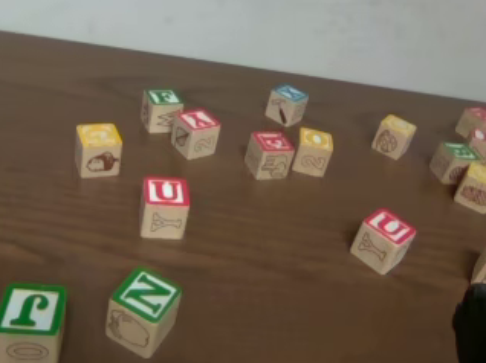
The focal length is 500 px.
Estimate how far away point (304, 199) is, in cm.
41.5
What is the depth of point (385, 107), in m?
0.607
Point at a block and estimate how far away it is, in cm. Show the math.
Position in the image: (144, 302)
Edge pixels: (124, 347), (159, 276)
Size in pixels = sqrt((159 - 124)^2 + (347 - 276)^2) = 79 px
Physical size: about 4.2 cm
Depth = focal length * physical size / size in pixels = 500 * 4.2 / 79 = 26.6 cm
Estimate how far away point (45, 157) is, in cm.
39.5
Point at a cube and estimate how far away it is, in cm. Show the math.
Position in the image: (385, 235)
Edge pixels: (367, 263), (396, 219)
Size in pixels = sqrt((396 - 367)^2 + (263 - 219)^2) = 53 px
Physical size: about 3.9 cm
Depth = focal length * physical size / size in pixels = 500 * 3.9 / 53 = 36.8 cm
